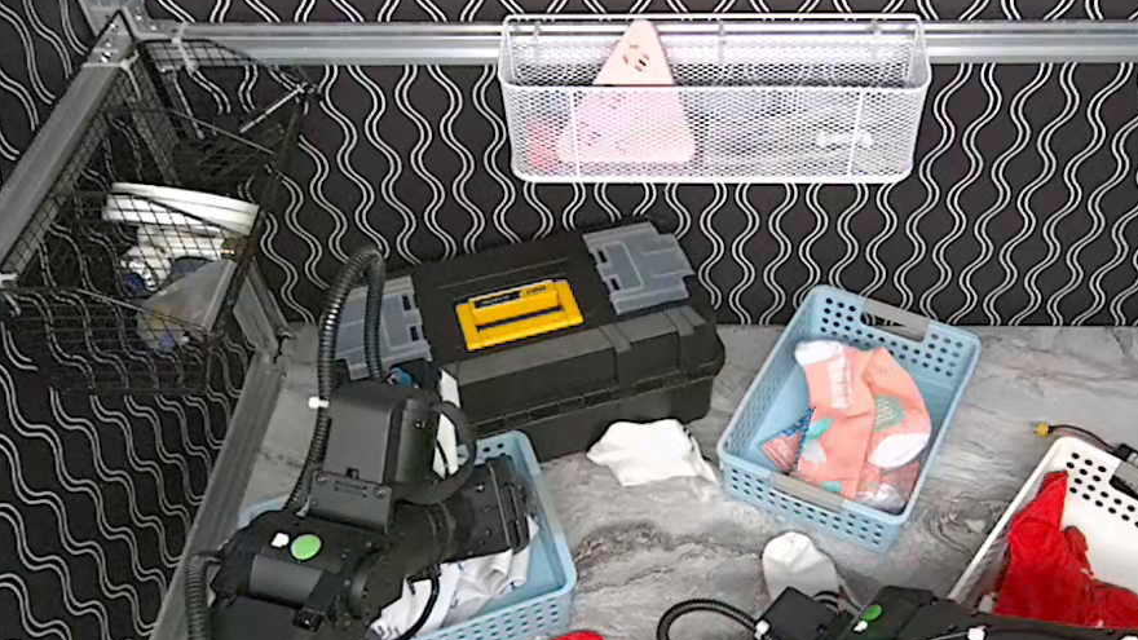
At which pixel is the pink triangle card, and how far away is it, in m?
(633, 114), 0.882 m
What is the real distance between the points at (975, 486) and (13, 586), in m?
0.936
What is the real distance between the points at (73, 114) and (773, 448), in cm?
74.8
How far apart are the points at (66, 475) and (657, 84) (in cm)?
64.4
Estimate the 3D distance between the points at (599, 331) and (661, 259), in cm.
12.8
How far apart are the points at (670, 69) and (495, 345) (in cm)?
32.0
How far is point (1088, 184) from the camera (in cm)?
110.8
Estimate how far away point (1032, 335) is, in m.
1.233
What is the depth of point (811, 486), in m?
0.999
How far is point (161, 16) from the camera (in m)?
0.945
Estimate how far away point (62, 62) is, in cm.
87.3
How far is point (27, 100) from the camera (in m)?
0.819
